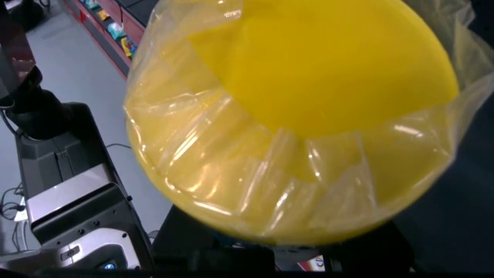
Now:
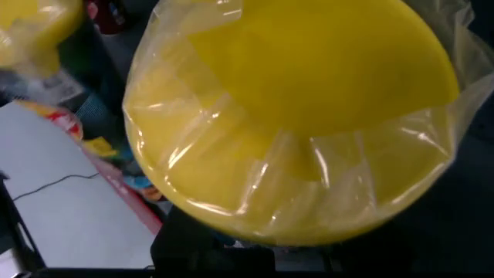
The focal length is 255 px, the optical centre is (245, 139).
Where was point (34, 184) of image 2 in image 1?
hidden
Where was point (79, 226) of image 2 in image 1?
hidden
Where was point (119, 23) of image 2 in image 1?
out of view
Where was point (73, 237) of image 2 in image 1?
hidden
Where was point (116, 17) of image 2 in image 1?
out of view
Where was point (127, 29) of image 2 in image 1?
out of view
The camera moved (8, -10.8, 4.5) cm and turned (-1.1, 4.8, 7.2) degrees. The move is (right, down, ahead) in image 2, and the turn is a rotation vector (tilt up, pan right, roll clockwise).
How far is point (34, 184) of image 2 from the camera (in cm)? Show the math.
Same point in image 1: hidden, so can't triangulate
Depth by eye ≈ 143.3 cm
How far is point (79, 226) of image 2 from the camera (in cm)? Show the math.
Same point in image 1: hidden, so can't triangulate
Depth by eye ≈ 125.7 cm
